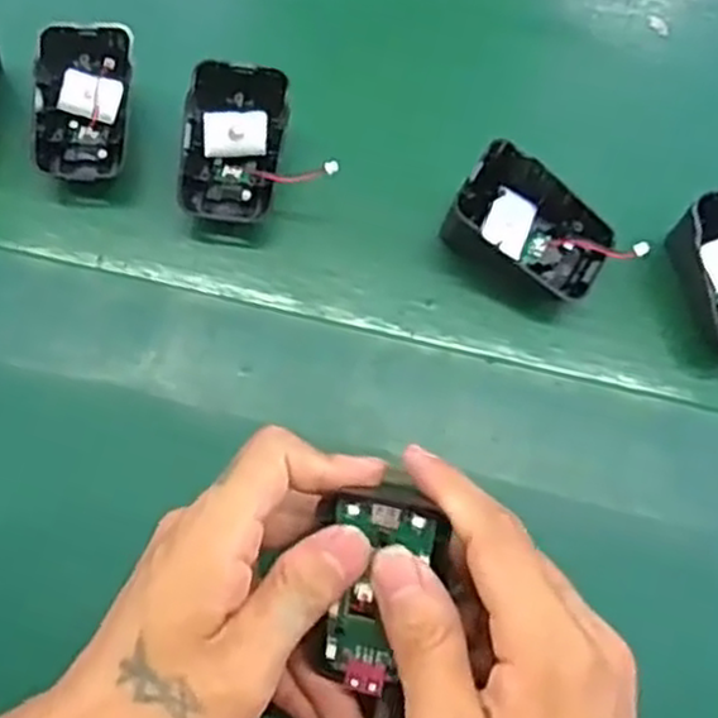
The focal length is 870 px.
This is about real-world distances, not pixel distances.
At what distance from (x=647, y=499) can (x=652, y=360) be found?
0.208ft

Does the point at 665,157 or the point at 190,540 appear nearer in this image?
the point at 190,540

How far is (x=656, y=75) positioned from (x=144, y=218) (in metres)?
0.271

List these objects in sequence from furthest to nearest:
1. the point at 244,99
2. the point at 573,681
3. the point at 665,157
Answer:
the point at 665,157 → the point at 244,99 → the point at 573,681

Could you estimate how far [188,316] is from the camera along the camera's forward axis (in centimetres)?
36.8

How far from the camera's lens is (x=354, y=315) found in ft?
1.258

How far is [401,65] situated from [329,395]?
0.196m

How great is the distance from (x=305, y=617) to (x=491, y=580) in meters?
0.059

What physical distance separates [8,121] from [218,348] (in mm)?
161

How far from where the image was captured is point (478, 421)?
1.206ft

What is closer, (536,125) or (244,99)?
(244,99)

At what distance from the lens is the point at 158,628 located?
260mm

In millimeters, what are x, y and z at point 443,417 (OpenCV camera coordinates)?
(33, 23, 368)

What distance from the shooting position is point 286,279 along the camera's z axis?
0.392 m

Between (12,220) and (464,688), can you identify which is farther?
(12,220)

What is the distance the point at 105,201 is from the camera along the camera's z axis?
400 mm

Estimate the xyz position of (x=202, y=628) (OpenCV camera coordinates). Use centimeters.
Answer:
(-4.8, 8.0, 26.3)

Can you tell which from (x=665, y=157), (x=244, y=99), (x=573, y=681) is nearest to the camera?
(x=573, y=681)

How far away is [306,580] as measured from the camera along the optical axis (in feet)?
0.924

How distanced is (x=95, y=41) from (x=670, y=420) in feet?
0.976

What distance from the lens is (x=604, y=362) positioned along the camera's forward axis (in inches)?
15.43

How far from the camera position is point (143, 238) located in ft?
1.301

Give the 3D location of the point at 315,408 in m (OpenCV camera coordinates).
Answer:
(-0.020, 0.020, 0.366)
